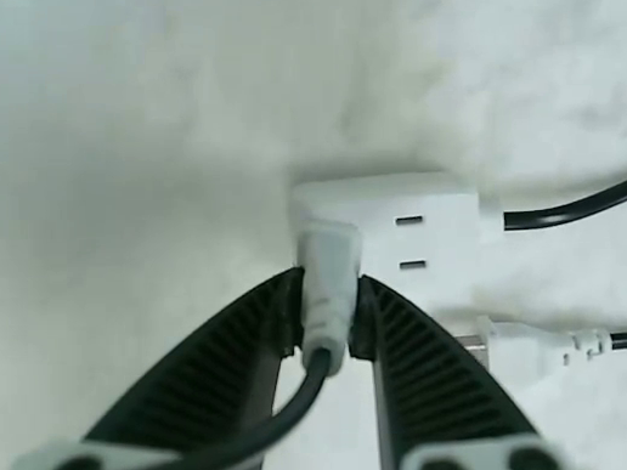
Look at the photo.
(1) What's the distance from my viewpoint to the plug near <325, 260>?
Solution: 12.8 cm.
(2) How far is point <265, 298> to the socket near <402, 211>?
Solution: 4.5 cm.
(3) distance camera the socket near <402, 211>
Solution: 14.4 cm.
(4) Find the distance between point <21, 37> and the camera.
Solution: 14.1 cm.
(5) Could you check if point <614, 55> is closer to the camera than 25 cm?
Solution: Yes.
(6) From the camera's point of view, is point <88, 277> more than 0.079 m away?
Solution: Yes.
